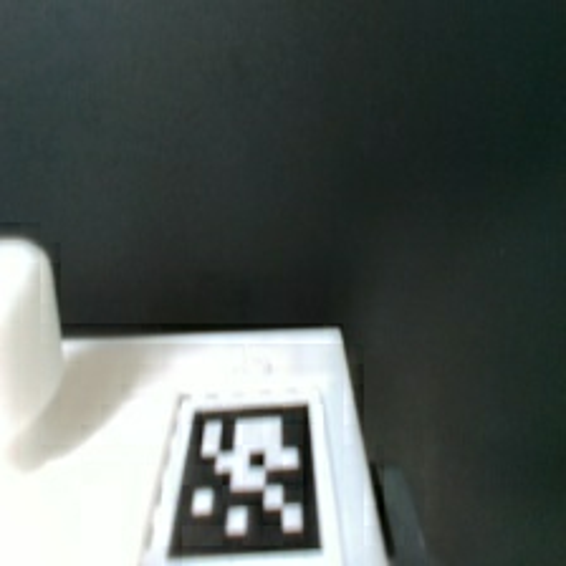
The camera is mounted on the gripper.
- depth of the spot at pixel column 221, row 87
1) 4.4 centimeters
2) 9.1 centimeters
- 2)
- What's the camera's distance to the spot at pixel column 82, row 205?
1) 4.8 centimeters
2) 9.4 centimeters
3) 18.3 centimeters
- 2)
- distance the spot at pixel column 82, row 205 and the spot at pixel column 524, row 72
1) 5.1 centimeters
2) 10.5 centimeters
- 2)
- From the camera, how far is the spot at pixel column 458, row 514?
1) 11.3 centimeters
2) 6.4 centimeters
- 1)
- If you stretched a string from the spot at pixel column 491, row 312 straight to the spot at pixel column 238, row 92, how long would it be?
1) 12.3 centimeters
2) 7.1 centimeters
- 2)
